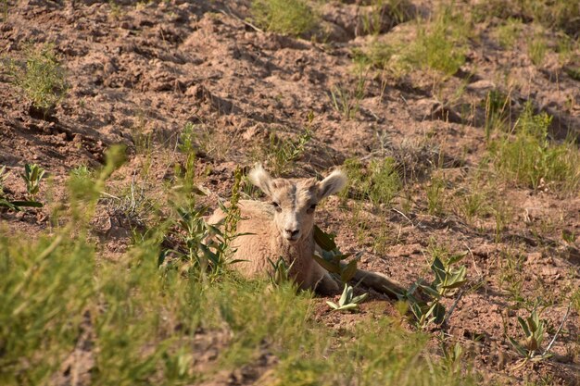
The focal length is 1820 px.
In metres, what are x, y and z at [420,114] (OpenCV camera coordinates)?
(1.60, -0.97, 22.37)

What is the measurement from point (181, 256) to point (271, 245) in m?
2.54

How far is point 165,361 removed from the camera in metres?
7.60

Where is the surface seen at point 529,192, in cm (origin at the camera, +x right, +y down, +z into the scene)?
(270, -1, 2052)

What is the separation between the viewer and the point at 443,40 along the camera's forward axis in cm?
2381

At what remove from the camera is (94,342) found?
304 inches

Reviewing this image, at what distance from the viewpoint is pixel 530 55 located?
25187 millimetres

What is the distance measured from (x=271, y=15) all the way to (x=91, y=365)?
16113 mm

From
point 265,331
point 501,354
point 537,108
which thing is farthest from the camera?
point 537,108

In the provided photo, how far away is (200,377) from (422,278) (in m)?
8.05

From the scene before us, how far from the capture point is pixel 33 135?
56.5ft

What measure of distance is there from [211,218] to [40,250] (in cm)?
889

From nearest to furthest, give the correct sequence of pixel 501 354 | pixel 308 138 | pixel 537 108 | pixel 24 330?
pixel 24 330
pixel 501 354
pixel 308 138
pixel 537 108

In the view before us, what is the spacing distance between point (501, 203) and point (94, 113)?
14.9ft

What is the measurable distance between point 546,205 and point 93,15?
595 cm

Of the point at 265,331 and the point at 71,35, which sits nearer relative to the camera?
the point at 265,331

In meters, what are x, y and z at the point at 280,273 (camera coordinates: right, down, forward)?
(-0.07, 0.61, 13.79)

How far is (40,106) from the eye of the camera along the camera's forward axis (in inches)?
699

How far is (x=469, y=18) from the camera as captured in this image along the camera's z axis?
26.5 metres

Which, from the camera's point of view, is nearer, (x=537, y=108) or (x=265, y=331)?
(x=265, y=331)

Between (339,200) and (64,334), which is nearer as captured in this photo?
(64,334)

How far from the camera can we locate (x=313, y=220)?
53.2 feet

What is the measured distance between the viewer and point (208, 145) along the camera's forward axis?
1872 centimetres
